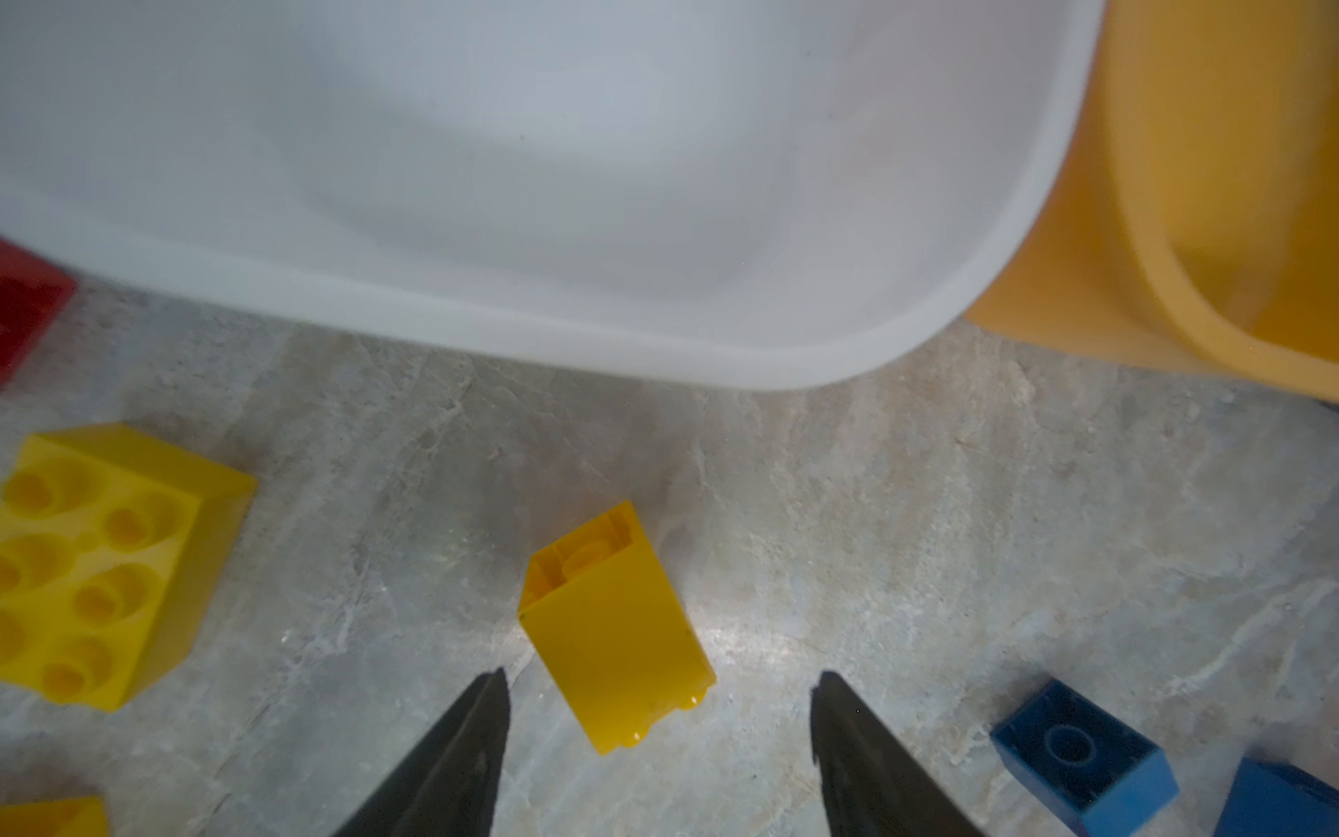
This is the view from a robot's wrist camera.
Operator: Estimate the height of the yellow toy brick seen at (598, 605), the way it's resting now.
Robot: about 0.030 meters
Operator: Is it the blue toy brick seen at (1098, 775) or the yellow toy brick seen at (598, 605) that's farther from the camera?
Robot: the blue toy brick
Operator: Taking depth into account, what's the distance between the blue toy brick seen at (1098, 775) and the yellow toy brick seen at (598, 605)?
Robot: about 0.169 meters
